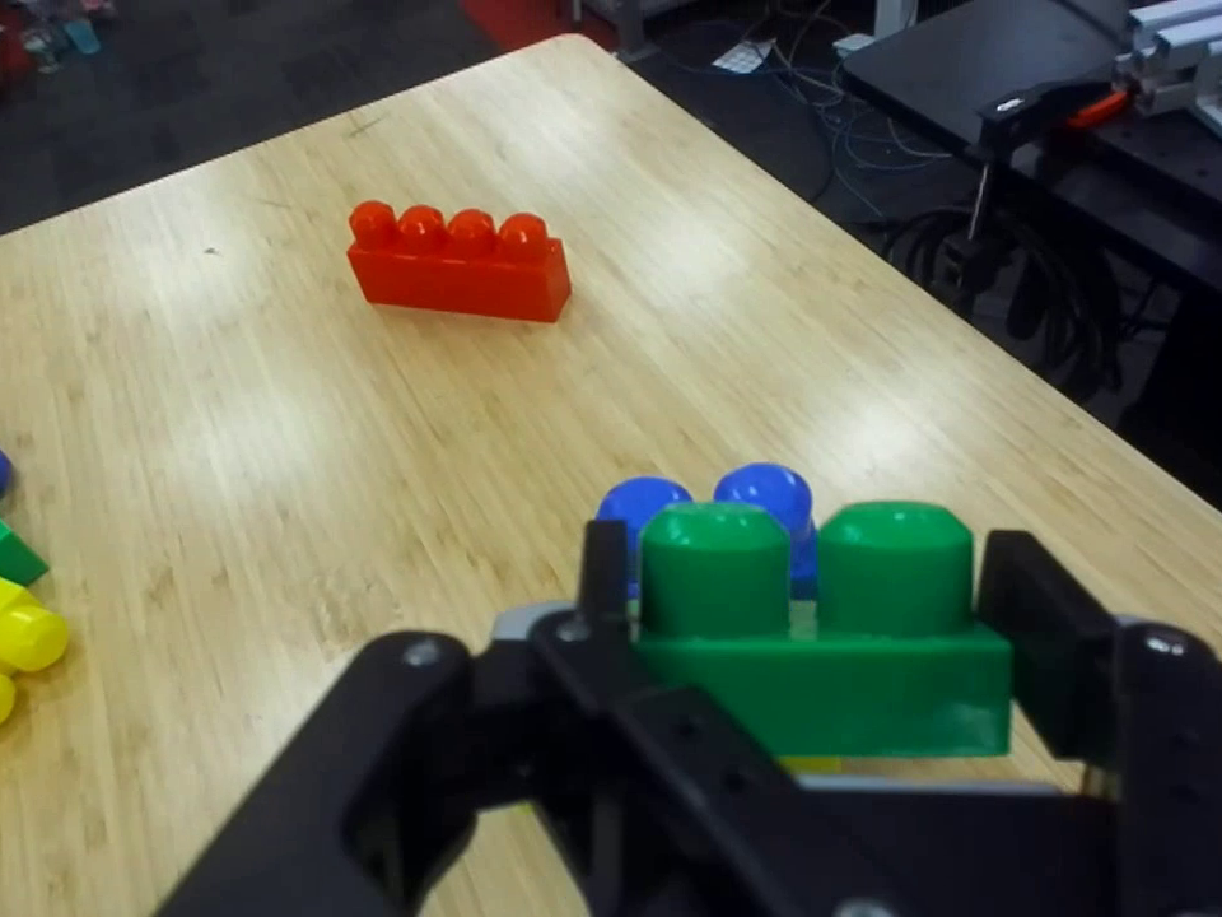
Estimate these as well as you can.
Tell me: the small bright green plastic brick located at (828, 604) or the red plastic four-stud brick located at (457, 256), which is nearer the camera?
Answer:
the small bright green plastic brick
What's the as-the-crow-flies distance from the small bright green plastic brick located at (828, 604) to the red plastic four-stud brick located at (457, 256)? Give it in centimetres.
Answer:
43.4 cm
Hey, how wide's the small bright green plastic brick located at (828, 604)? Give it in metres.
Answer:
0.025 m
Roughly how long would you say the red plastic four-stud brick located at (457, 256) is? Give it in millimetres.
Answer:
135 mm
